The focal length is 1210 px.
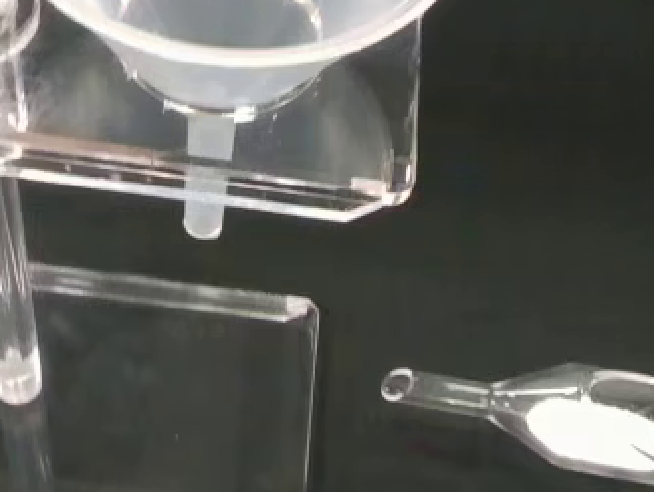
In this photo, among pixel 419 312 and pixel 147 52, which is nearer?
pixel 147 52

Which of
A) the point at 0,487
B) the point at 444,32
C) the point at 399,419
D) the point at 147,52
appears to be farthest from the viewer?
the point at 444,32

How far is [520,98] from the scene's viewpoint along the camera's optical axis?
0.508m

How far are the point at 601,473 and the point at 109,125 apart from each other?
0.802 ft

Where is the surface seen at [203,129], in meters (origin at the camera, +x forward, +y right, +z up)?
(0.239, -0.025, 0.023)

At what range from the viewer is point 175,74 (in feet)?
0.707

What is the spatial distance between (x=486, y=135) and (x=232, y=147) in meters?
0.270

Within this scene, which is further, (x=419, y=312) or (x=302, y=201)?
(x=419, y=312)

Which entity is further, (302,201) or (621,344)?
(621,344)

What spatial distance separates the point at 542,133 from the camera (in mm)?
499

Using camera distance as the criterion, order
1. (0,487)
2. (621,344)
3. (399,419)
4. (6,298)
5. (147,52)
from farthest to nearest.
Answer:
(621,344) > (399,419) > (0,487) > (6,298) > (147,52)

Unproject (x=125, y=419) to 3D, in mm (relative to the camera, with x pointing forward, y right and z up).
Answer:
(400, -67, -58)

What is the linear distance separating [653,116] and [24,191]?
10.15 inches

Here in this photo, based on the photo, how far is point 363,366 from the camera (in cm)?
42.6

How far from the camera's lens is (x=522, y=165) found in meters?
0.488

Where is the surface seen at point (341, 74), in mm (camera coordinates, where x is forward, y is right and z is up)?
(249, 3, 35)

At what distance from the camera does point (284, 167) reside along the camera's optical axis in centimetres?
23.7

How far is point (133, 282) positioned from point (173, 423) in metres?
0.057

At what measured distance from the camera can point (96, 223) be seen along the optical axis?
1.454ft

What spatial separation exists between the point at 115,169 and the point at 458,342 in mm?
226

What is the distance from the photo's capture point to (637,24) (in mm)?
542

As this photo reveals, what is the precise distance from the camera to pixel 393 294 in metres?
0.445

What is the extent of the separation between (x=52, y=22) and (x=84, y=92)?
0.020 metres
